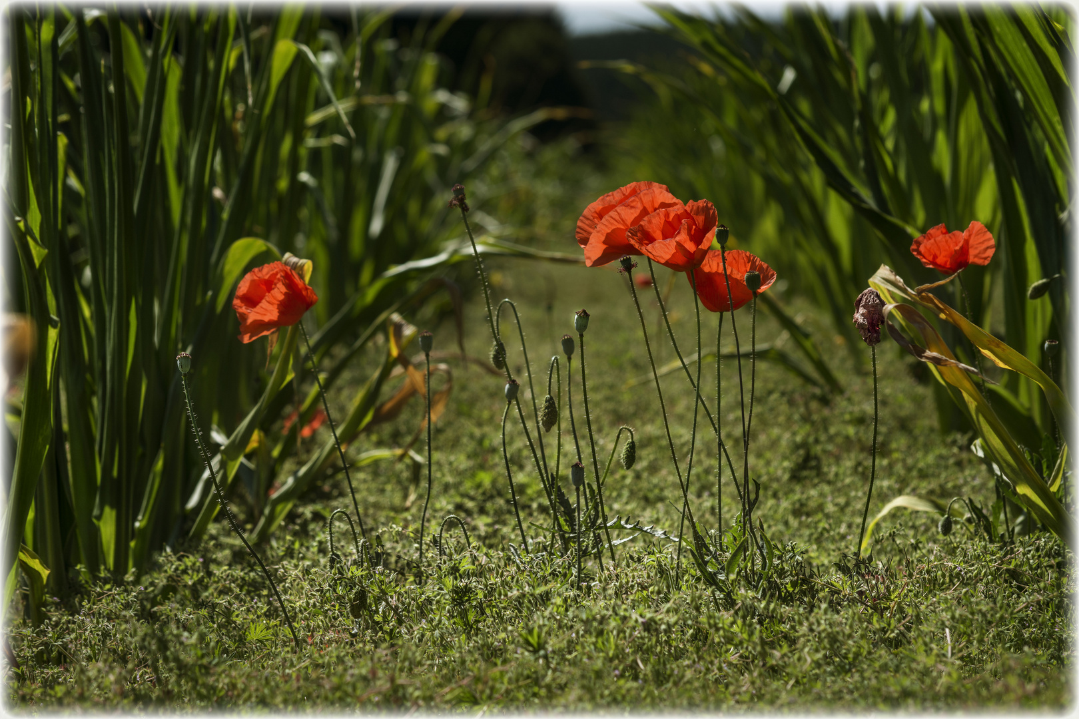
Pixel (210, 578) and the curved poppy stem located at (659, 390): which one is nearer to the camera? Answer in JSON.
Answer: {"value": "curved poppy stem located at (659, 390)"}
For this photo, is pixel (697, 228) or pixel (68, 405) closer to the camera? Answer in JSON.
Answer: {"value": "pixel (697, 228)"}
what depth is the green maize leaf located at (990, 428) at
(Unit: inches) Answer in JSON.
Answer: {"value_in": 33.4}
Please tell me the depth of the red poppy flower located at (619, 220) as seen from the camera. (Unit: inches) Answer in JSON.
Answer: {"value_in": 30.5}
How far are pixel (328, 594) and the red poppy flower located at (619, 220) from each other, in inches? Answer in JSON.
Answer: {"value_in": 15.9}
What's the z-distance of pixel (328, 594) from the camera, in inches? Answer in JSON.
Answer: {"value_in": 34.8}
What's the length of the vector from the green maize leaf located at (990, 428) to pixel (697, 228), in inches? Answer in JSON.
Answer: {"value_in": 12.3}
